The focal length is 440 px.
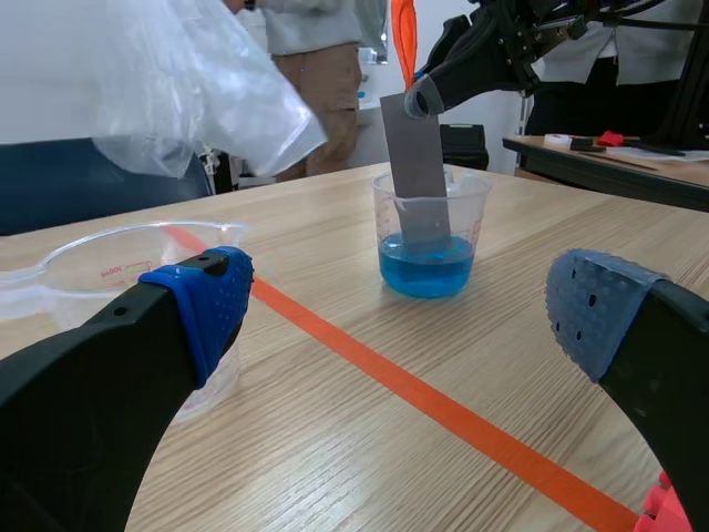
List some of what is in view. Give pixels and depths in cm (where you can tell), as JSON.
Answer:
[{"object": "beaker", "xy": [431, 235]}, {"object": "plate", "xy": [415, 155], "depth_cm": 33.1}]

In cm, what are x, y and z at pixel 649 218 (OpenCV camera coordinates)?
(36.9, -7.0, 54.7)

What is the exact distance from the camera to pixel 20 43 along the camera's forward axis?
149.2 centimetres

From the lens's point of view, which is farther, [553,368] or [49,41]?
[49,41]

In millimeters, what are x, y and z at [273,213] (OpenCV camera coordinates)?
(-110, -78, 562)

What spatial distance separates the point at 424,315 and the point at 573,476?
154 mm

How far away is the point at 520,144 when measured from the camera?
106.9cm

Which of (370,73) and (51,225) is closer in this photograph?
(51,225)

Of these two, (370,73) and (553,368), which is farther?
(370,73)

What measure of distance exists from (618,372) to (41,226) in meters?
0.74

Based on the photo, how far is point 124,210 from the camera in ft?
2.20

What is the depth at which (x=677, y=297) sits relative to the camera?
0.08 meters

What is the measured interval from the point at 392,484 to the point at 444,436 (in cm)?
4.1

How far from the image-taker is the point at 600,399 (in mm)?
245

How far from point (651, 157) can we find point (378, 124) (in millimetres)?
2125

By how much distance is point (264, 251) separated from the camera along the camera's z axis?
446 millimetres

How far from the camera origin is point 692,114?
925 millimetres

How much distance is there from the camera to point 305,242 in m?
0.47
